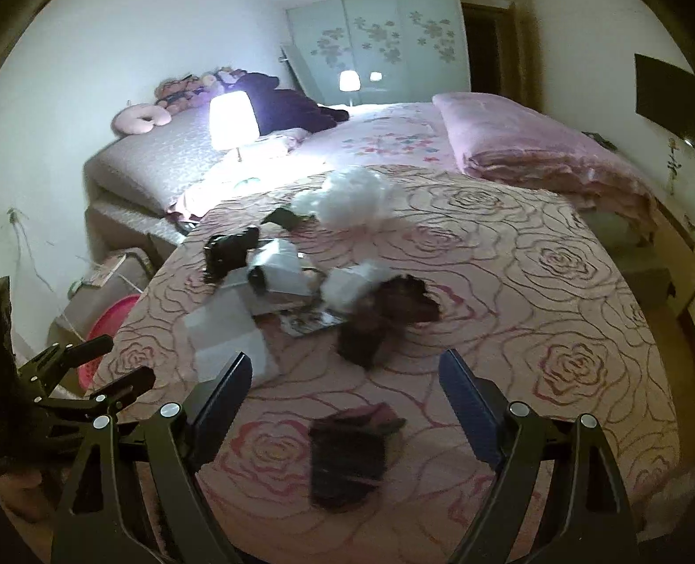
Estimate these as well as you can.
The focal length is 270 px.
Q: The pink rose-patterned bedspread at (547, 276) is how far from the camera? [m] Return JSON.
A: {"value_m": 0.220}
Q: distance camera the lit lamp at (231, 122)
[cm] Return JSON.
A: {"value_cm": 71.8}
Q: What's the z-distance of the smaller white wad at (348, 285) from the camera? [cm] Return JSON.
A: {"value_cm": 18.8}
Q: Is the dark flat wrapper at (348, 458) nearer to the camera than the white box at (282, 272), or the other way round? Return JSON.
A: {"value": "dark flat wrapper"}
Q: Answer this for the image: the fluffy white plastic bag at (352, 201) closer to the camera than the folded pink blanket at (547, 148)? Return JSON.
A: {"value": true}
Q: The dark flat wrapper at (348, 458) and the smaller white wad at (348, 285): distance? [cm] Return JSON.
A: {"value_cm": 11.1}
